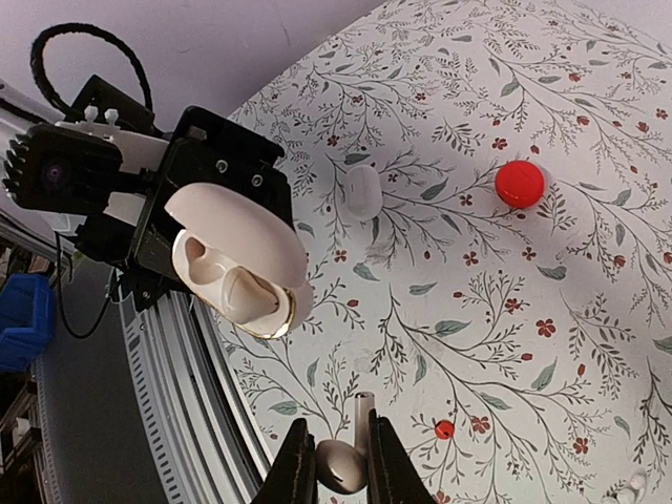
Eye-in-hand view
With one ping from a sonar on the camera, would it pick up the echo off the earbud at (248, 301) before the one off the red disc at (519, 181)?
yes

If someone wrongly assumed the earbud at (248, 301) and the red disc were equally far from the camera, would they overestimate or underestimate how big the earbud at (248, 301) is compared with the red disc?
overestimate

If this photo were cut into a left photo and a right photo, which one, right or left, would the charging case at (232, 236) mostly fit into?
left

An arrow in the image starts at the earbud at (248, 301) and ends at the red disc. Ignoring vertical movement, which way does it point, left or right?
right

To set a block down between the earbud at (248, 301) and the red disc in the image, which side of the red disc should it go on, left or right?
left

